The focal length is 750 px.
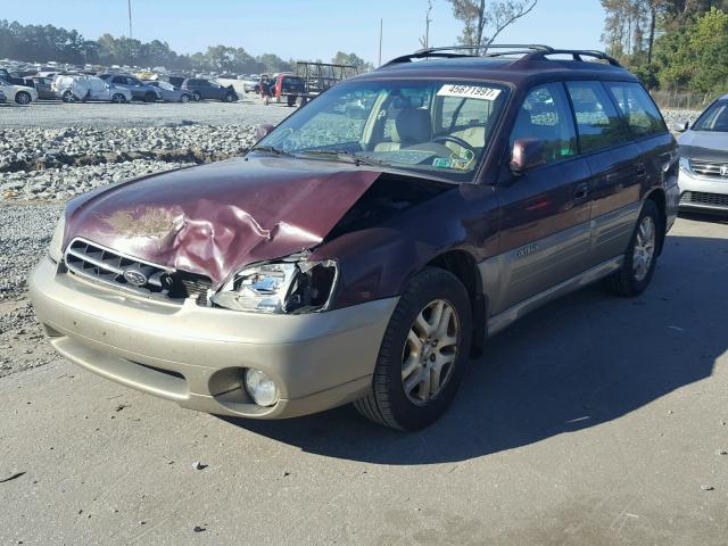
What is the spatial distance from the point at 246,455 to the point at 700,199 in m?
8.29

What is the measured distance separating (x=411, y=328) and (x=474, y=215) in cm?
81

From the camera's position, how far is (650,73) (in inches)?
2028

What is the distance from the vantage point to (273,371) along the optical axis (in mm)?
3107

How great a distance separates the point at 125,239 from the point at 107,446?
1010 millimetres

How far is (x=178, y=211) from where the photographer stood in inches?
142

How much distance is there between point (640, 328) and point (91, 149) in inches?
482

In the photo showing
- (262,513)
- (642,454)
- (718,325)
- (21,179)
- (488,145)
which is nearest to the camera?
(262,513)

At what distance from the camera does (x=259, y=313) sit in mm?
3156

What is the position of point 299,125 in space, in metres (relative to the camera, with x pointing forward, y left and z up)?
(5.15, 0.44, 1.02)

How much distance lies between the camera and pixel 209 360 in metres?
3.16

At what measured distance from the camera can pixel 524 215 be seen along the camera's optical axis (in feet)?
14.5

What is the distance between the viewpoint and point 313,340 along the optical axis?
3109 mm

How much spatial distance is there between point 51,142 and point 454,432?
14054 millimetres

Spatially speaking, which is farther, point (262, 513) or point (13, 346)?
point (13, 346)

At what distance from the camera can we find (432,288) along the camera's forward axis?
3.64 m

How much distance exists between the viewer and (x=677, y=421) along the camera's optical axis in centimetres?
408

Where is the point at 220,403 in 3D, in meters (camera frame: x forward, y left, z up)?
(3.29, 0.64, -0.57)

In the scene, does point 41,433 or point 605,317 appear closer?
point 41,433

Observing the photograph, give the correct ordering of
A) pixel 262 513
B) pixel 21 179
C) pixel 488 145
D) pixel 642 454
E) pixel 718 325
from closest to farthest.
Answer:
pixel 262 513, pixel 642 454, pixel 488 145, pixel 718 325, pixel 21 179

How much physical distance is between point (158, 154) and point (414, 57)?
975 centimetres

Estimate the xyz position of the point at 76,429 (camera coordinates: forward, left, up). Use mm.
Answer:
(3783, 1458, -794)

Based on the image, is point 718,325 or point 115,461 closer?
point 115,461
